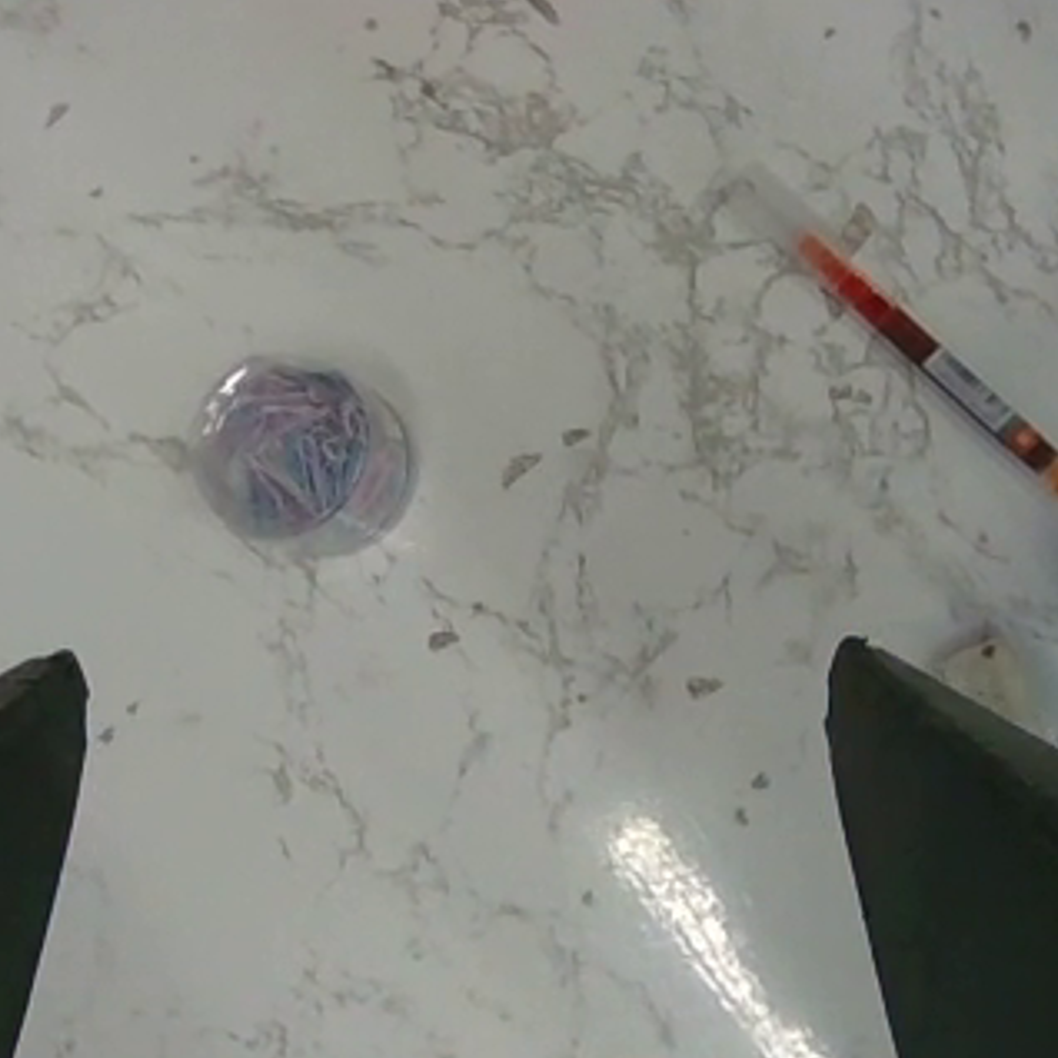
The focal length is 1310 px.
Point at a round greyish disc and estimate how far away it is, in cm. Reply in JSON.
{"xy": [304, 450], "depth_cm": 40.6}
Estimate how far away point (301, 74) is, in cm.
46.9
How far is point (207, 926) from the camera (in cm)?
43.8
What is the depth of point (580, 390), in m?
0.43
